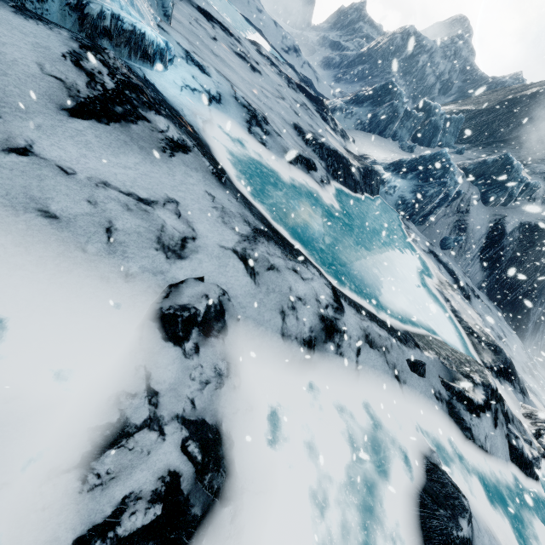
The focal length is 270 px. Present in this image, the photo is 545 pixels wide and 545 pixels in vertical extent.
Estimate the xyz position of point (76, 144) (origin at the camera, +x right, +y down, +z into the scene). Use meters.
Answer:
(-2.70, -1.76, 3.75)

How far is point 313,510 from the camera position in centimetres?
349

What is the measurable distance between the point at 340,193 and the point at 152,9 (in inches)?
416

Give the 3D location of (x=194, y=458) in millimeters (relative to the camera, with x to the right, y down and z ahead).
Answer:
(-724, 1730, 2533)

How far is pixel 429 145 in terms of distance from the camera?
123 ft

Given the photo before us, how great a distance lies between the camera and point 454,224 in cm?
2700

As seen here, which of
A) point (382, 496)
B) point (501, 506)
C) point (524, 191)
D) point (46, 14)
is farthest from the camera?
point (524, 191)

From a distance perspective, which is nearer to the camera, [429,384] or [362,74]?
[429,384]

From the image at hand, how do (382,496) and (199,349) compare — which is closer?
(199,349)

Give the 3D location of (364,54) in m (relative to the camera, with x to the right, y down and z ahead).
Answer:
(23.50, -55.56, 69.31)

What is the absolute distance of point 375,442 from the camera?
16.3ft

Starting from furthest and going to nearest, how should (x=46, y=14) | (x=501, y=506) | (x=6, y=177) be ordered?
(x=501, y=506) > (x=46, y=14) > (x=6, y=177)

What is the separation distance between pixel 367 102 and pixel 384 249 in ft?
93.9

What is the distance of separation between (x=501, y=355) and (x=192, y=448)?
16.5 m

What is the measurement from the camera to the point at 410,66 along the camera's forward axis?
216 ft

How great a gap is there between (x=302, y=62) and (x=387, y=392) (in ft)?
195

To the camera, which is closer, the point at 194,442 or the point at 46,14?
the point at 194,442

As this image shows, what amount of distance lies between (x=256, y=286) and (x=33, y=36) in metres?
5.08

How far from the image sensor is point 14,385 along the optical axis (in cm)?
239

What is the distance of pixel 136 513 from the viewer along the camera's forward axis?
206 cm

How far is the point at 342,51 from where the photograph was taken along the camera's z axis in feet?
251

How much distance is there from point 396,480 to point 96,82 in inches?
327

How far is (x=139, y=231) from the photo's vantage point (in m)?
3.71
